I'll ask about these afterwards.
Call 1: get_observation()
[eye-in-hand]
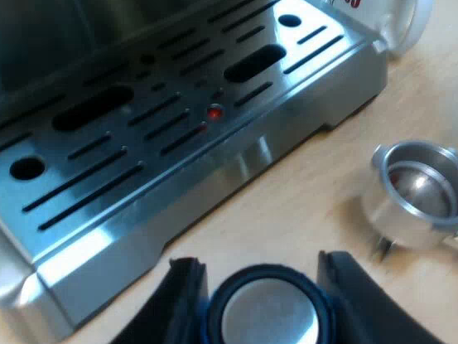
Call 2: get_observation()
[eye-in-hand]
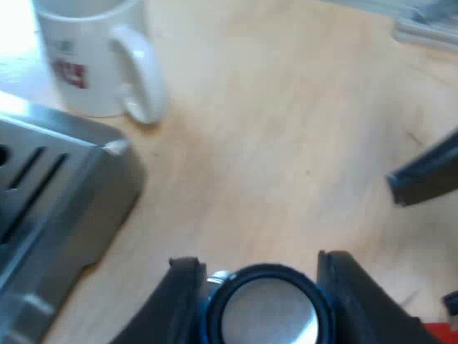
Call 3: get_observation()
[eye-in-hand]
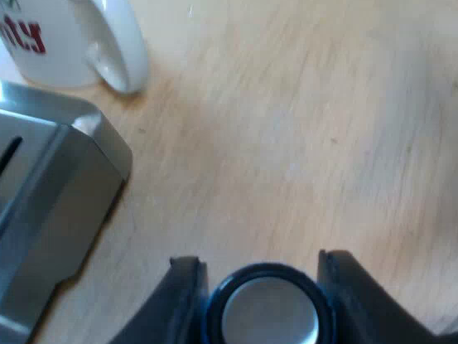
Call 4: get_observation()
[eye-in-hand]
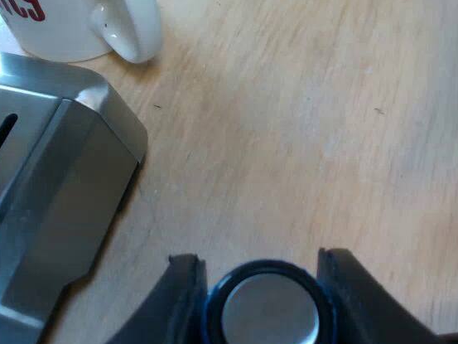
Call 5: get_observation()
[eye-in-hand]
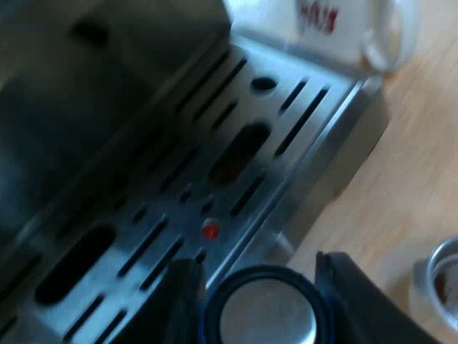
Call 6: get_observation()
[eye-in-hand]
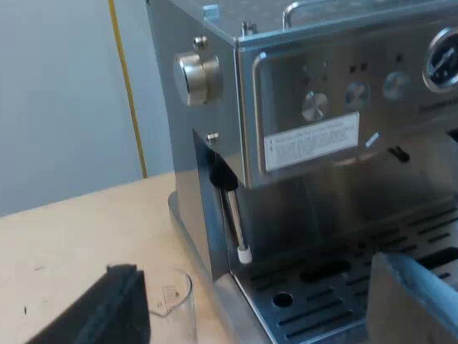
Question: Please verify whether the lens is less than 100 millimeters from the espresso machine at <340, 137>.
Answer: No

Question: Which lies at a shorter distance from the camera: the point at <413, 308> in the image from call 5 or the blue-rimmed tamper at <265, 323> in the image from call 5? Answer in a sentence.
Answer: Depth-wise, of the point at <413, 308> in the image from call 5 and the blue-rimmed tamper at <265, 323> in the image from call 5, the nearer is the blue-rimmed tamper at <265, 323> in the image from call 5.

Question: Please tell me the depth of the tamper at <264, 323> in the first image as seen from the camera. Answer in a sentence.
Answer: Along the camera's viewing axis, the tamper at <264, 323> in the first image is 93 millimeters out.

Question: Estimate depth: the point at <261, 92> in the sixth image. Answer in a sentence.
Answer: From the lens, the point at <261, 92> in the sixth image is about 297 millimeters away.

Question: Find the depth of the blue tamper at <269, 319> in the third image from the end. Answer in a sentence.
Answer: The z-distance from the camera to the blue tamper at <269, 319> in the third image from the end is 93 millimeters.

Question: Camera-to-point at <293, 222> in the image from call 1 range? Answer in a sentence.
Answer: Measured from the camera, the point at <293, 222> in the image from call 1 is 344 millimeters away.

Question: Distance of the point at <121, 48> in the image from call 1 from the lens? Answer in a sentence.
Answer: The point at <121, 48> in the image from call 1 is at a depth of 361 millimeters.

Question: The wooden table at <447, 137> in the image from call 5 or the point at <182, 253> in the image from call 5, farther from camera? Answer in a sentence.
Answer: When the wooden table at <447, 137> in the image from call 5 and the point at <182, 253> in the image from call 5 are compared by camera distance, the farther is the wooden table at <447, 137> in the image from call 5.

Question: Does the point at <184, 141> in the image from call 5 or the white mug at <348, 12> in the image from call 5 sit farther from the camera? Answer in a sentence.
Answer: Of the point at <184, 141> in the image from call 5 and the white mug at <348, 12> in the image from call 5, the more distant from the viewpoint is the white mug at <348, 12> in the image from call 5.

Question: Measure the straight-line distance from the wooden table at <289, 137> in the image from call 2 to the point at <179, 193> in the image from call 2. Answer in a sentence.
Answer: The Euclidean distance from the wooden table at <289, 137> in the image from call 2 to the point at <179, 193> in the image from call 2 measures 101 millimeters.

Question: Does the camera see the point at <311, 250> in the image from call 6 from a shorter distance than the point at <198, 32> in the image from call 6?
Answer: No

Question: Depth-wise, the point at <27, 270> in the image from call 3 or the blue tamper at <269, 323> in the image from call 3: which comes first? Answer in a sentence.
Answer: Comparing the point at <27, 270> in the image from call 3 with the blue tamper at <269, 323> in the image from call 3, the nearer to the camera is the blue tamper at <269, 323> in the image from call 3.

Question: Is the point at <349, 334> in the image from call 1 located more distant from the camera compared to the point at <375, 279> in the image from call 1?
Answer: No

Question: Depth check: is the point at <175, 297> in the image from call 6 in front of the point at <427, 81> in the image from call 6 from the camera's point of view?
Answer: No

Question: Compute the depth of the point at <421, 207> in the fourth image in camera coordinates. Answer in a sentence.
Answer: The distance from the camera to the point at <421, 207> in the fourth image is 219 millimeters.

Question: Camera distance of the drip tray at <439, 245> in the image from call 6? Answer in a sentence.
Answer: The distance from the camera to the drip tray at <439, 245> in the image from call 6 is 514 millimeters.

